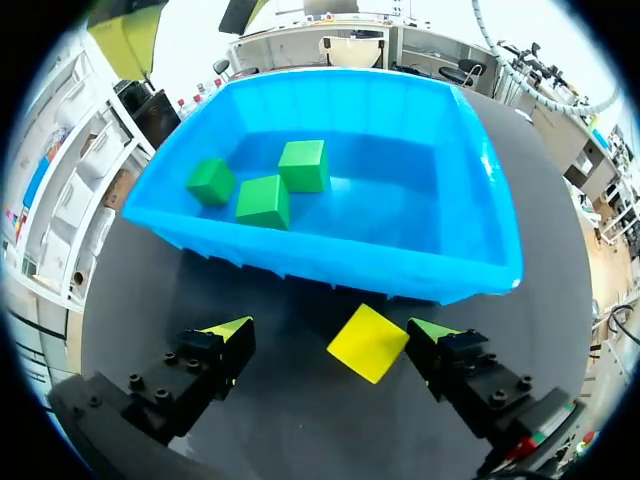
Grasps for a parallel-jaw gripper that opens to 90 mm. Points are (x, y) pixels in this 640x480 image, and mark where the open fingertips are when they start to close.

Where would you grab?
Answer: [[316, 338], [397, 371]]

